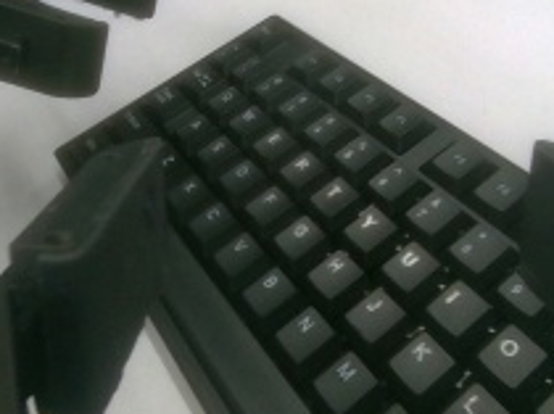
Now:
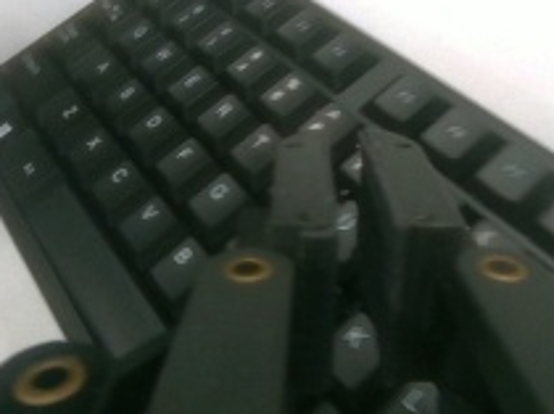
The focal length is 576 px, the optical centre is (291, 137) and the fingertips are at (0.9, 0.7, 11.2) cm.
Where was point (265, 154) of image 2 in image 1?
[338, 202]
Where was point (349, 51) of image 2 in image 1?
[409, 120]
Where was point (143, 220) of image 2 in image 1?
[235, 251]
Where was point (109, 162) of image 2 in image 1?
[203, 203]
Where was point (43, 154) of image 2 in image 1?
[145, 194]
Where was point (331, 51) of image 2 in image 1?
[394, 119]
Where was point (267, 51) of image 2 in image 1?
[339, 118]
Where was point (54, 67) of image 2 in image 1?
[152, 123]
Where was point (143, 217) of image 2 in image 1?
[235, 249]
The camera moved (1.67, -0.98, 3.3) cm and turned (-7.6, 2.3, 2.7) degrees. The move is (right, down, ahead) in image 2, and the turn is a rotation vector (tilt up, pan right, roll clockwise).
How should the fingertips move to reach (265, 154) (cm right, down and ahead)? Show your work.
In image 1: (338, 202)
Lens distortion: small
Without the rotation = (338, 202) rotated by (7.6, -2.3, -2.7) degrees = (316, 124)
Parallax in x = 316 - 265 = 51 px
Pixels from centre = 316 - 291 = 25 px
Depth = (focal length * move right - pixels from centre * move ahead) / parallax = (576 * 1.67 - 25 * 3.3) / 51 = (961.92 - 82.5) / 51 = 879.42 / 51 = 17.2 cm
Right of the camera = (x - centre x) * depth / focal length = (265 - 291) * 17.2 / 576 = -0.8 cm
Down from the camera = (y - centre y) * depth / focal length = (154 - 137) * 17.2 / 576 = 0.5 cm
From the fingertips = (right, down, depth) - fingertips = (-0.8, 0.5, 17.2) - (0.9, 0.7, 11.2) = (-1.7, -0.2, 6.0) cm
Would closing now pinch that exact spot? no
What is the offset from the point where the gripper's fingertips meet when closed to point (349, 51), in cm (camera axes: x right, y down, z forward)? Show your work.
In image 1: (409, 120)
Lens distortion: small
Without the rotation = (409, 120) rotated by (7.6, -2.3, -2.7) degrees = (384, 38)
Parallax in x = 384 - 349 = 35 px
Pixels from centre = 384 - 291 = 93 px
Depth = (focal length * move right - pixels from centre * move ahead) / parallax = (576 * 1.67 - 93 * 3.3) / 35 = (961.92 - 306.9) / 35 = 655.02 / 35 = 18.7 cm
Right of the camera = (x - centre x) * depth / focal length = (349 - 291) * 18.7 / 576 = 1.9 cm
Down from the camera = (y - centre y) * depth / focal length = (51 - 137) * 18.7 / 576 = -2.8 cm
From the fingertips = (right, down, depth) - fingertips = (1.9, -2.8, 18.7) - (0.9, 0.7, 11.2) = (1.0, -3.5, 7.5) cm
Would closing now pinch that exact spot? no
